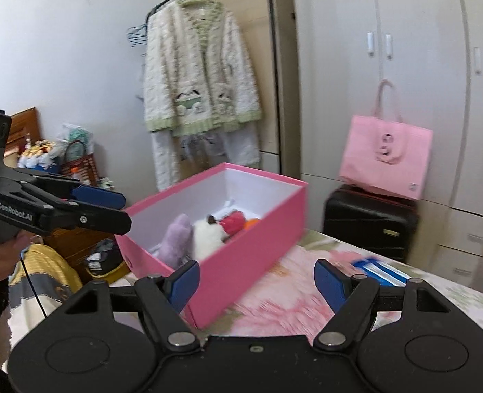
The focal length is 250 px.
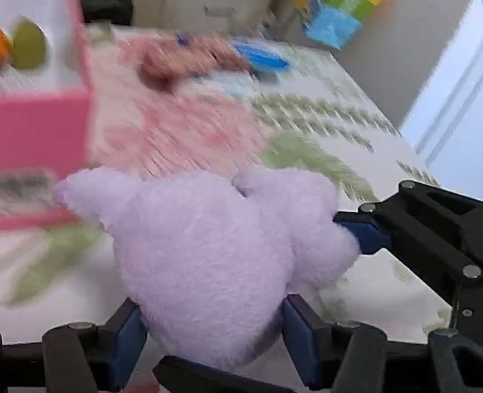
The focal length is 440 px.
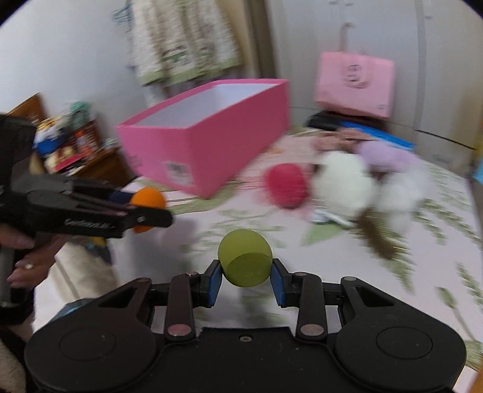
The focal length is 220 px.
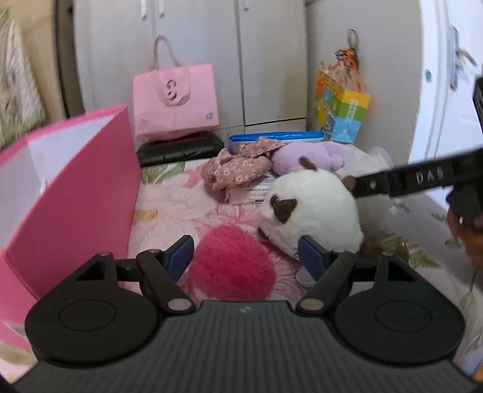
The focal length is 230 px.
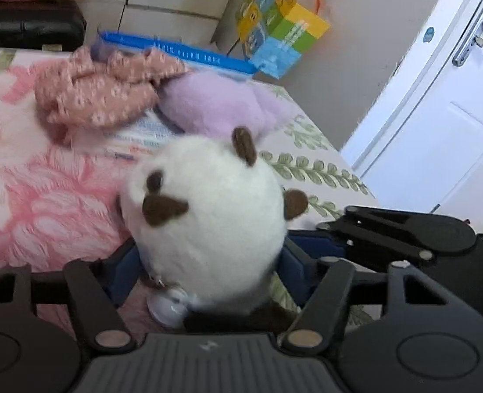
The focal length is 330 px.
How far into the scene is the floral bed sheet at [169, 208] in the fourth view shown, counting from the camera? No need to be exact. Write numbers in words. Twenty-five centimetres
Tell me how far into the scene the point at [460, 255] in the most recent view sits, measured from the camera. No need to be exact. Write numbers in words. Fifteen centimetres
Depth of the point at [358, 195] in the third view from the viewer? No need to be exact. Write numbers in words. Twenty-one centimetres
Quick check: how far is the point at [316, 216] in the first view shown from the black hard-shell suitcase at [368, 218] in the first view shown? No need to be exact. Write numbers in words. Forty-one centimetres
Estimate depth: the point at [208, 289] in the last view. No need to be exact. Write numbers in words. Thirteen centimetres
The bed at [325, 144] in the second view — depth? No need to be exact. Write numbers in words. Forty-five centimetres
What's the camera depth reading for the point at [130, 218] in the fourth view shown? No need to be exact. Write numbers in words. Twenty-two centimetres
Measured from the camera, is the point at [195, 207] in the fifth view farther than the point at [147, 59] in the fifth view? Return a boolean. False
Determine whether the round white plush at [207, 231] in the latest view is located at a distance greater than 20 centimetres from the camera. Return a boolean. False
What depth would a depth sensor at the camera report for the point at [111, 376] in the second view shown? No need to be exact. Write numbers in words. Ten centimetres
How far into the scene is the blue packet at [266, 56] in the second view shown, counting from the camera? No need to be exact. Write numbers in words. Forty-seven centimetres
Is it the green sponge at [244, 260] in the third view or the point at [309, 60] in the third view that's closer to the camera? The green sponge at [244, 260] in the third view
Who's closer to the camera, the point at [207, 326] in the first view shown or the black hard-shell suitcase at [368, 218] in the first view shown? The point at [207, 326] in the first view shown
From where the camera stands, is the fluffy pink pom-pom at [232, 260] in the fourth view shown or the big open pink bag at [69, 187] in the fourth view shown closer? The big open pink bag
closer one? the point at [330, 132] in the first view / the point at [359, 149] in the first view The point at [359, 149] in the first view
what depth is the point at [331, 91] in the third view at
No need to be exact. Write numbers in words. Seventy-seven centimetres
